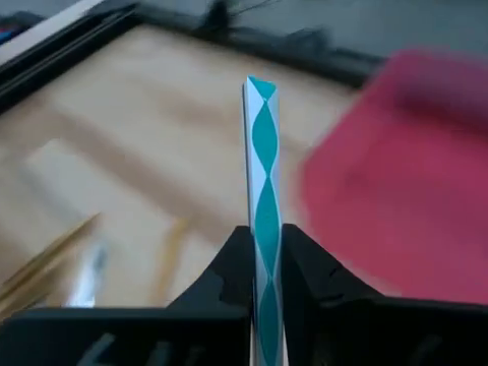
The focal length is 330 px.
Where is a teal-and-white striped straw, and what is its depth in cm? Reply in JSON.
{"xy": [259, 90], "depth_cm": 13.5}
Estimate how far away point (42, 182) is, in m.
0.34
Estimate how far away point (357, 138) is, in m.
0.28
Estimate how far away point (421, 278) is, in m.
0.23
